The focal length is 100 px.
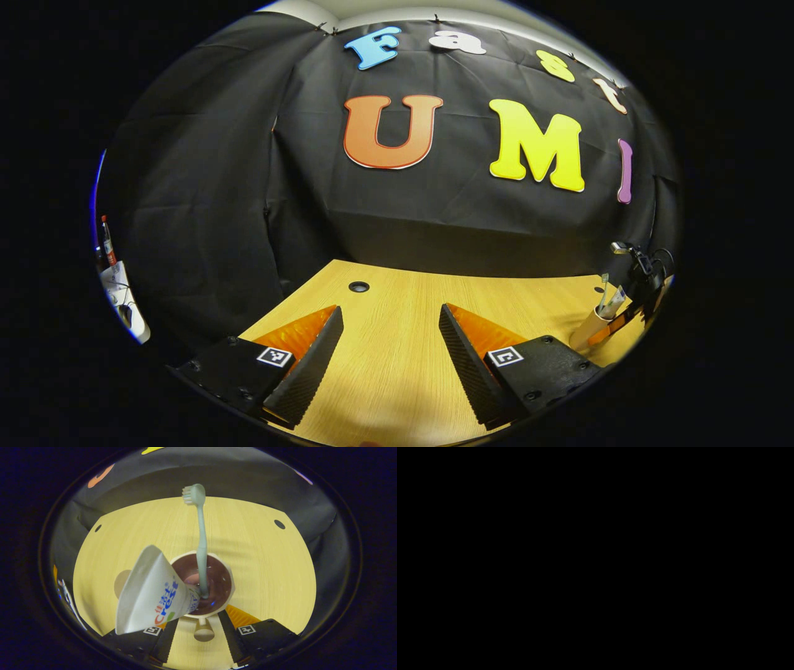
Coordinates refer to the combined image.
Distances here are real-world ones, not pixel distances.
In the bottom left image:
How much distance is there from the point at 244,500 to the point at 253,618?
49.2 centimetres

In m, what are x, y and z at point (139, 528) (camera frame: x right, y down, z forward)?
(-0.186, -0.141, 0.269)

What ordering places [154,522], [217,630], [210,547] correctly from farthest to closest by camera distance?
[154,522] → [210,547] → [217,630]

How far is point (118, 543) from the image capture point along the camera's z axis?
0.827ft

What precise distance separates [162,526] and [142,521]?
102 mm

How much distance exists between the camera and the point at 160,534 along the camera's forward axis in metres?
0.254

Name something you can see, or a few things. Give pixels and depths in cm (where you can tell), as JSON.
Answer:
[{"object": "toothpaste", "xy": [152, 595]}, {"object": "coaster", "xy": [121, 586], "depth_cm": 19.2}, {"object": "desk", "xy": [263, 571], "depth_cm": 20.5}, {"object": "toothbrush", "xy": [200, 540]}]

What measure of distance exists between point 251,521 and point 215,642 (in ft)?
1.271

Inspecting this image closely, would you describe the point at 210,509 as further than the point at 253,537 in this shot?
Yes

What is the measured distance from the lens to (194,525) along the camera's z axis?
264 mm

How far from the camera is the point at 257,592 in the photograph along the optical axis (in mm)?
187

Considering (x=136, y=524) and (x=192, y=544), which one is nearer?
(x=192, y=544)

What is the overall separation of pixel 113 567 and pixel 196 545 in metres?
0.241

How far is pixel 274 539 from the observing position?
24.0 cm

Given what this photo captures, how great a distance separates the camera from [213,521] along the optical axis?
26.7cm

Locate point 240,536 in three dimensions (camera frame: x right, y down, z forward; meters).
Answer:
(0.116, -0.094, 0.244)

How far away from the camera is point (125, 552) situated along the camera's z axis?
23.5cm

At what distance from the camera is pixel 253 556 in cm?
22.0
